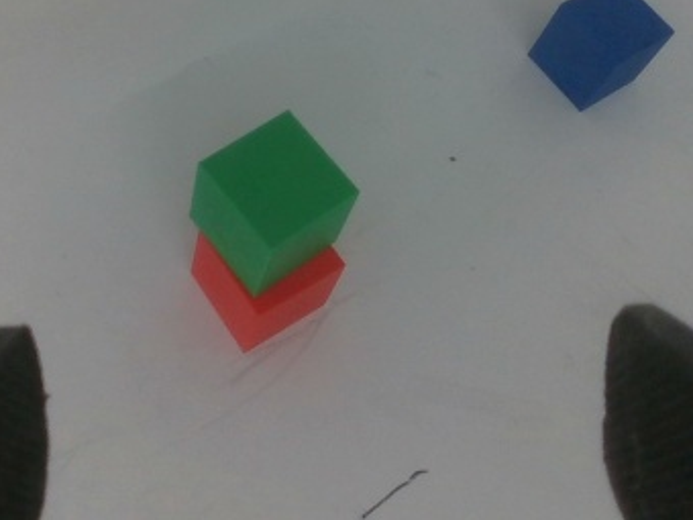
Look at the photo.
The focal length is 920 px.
do i go right to grab the green cube?
=> No
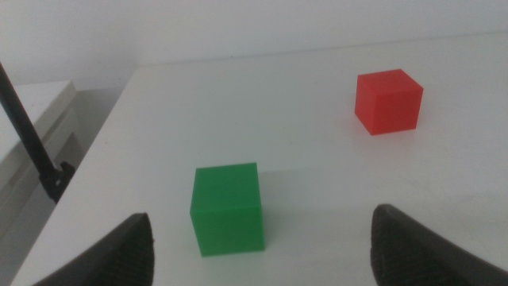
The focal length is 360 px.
do i go right to grab the red cube @ (x=389, y=91)?
=> Yes
